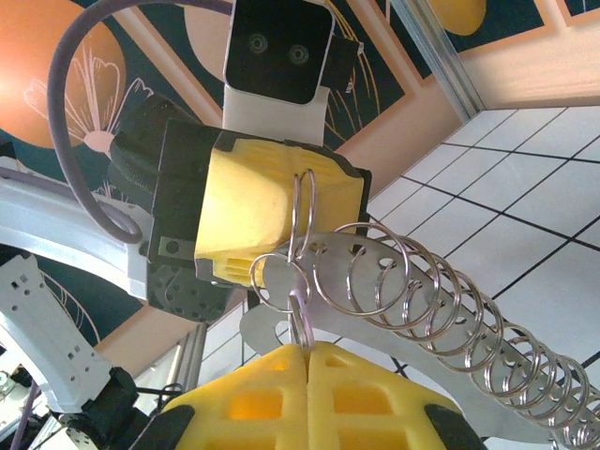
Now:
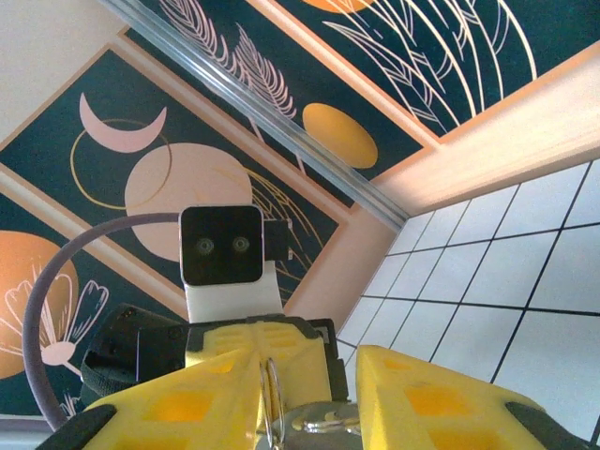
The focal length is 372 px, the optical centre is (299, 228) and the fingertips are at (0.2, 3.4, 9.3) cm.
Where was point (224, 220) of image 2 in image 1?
[287, 17]
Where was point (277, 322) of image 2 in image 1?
[316, 152]
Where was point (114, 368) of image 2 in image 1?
[141, 155]
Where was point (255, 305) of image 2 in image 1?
[295, 133]
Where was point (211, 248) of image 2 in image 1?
[263, 49]
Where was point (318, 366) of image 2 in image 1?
[352, 202]
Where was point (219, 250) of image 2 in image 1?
[272, 56]
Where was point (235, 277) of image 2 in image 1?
[282, 93]
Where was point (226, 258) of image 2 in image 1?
[278, 67]
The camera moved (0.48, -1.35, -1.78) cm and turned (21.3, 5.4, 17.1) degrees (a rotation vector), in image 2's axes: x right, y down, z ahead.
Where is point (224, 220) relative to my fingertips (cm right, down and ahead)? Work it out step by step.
Match in image 1: (287, 17)
Lens distortion: too large to triangulate
Depth by eye ~ 19.3 cm
Right of the camera = (x - centre x) * depth / focal length = (224 - 299) * 19.3 / 372 = -3.9 cm
Down from the camera = (y - centre y) * depth / focal length = (220 - 228) * 19.3 / 372 = -0.4 cm
From the fingertips = (right, down, depth) - fingertips = (-3.9, -0.4, 19.3) - (0.2, 3.4, 9.3) = (-4.1, -3.8, 10.0) cm
Would the fingertips close on that exact spot? no
